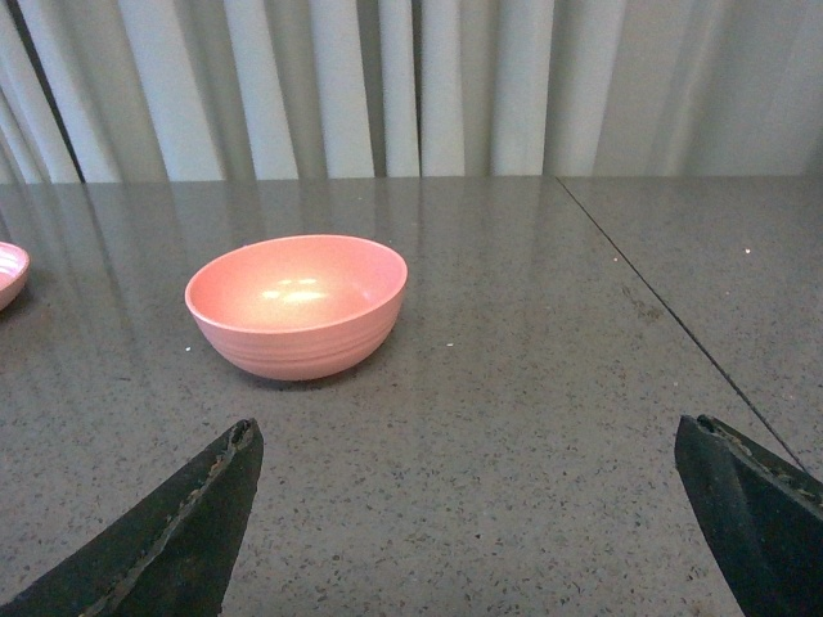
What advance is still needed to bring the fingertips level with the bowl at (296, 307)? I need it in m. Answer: 0.27 metres.
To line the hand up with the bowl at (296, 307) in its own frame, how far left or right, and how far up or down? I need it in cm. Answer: 10 centimetres left / 12 centimetres down.
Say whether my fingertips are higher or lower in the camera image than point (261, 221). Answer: Lower.
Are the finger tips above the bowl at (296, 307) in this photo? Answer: No.
